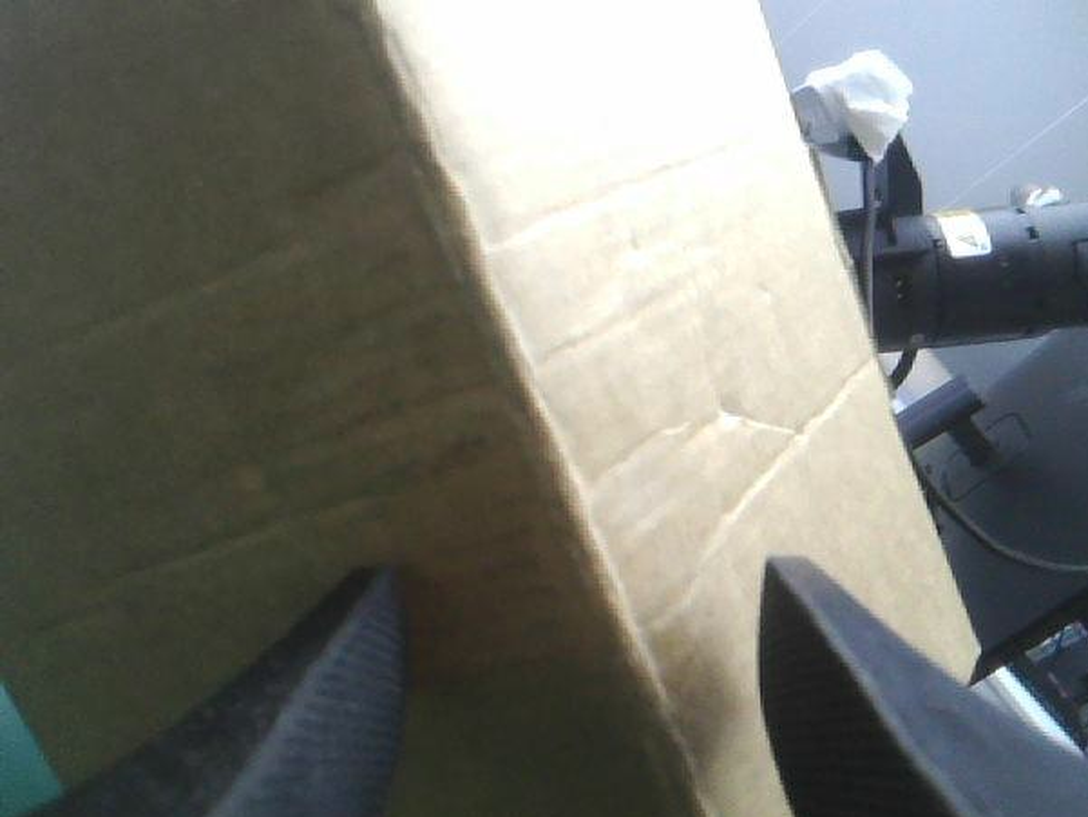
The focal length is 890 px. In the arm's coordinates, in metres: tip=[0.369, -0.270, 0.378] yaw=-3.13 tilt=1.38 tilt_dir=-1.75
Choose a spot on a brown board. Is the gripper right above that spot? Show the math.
Brown board: pixel (598, 292)
Where the gripper would land: (583, 625)
Gap right in the picture ≈ -0.022 m
Gap up in the picture ≈ 0.029 m
Picture right, in the arm's axes = (cos(yaw), sin(yaw)) = (cos(-3.13), sin(-3.13)) = (-1.000, -0.012)
Picture up, in the arm's axes = (-sin(yaw), cos(yaw)) = (0.012, -1.000)
Move = gap right · picture right + gap up · picture up = -0.022 · (-1.000, -0.012) + 0.029 · (0.012, -1.000) = (0.022, -0.029) m
Target = tip + move = (0.369, -0.270) + (0.022, -0.029) = (0.391, -0.299) m
Distance to move = √(0.022² + (-0.029)²) = 0.036 m
Lined up (within 0.02 m)? 0.036 ≥ 0.02, so no
